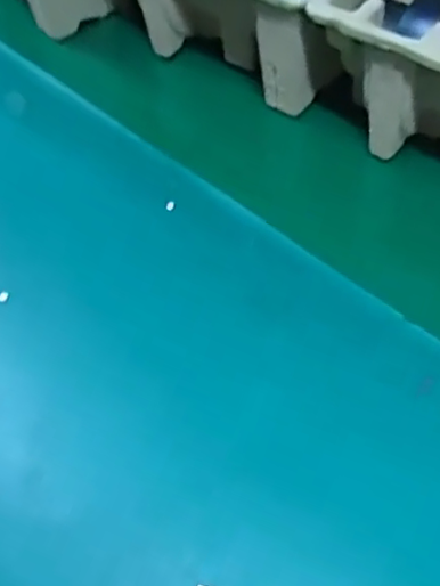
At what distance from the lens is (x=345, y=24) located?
1.582 feet

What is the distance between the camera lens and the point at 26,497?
0.411 m

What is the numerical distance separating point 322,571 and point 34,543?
0.564 feet

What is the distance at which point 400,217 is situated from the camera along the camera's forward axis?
0.585 meters

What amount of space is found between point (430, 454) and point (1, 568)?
0.886 ft

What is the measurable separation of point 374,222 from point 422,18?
0.162 metres

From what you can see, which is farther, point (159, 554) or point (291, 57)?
point (291, 57)

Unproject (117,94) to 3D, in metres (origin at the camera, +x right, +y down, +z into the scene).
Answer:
(-0.100, -0.192, 0.729)

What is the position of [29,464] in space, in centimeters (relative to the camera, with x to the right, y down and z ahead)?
(-11.9, 10.8, 42.7)

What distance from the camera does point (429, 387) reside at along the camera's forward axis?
1.451 ft

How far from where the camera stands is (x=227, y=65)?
0.651 m

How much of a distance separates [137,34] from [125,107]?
6.8 cm

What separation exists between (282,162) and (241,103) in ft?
0.203

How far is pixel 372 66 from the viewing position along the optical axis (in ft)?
1.647

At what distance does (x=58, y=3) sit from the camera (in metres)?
0.670

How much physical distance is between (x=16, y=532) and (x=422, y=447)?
256 mm

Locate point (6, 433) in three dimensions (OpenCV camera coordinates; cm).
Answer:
(-13.7, 9.2, 44.4)

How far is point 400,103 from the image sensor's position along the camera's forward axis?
509mm

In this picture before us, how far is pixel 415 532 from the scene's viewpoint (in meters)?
0.417
